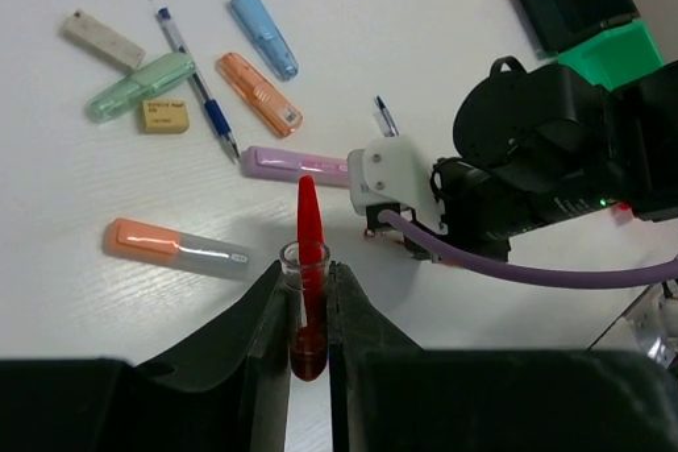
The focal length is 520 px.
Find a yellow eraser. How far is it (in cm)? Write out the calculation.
Location: (163, 115)
Edge pixels: (142, 116), (187, 116)
Size in pixels = 187 - 142 = 45 px
True size ≈ 3.2 cm
Distance = focal length × true size / size in pixels = 520 × 3.2 / 45 = 37.0 cm
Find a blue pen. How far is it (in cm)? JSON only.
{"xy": [163, 16], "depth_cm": 41.1}
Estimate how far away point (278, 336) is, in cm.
10.6
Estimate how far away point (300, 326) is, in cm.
12.4
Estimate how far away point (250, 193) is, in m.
0.414
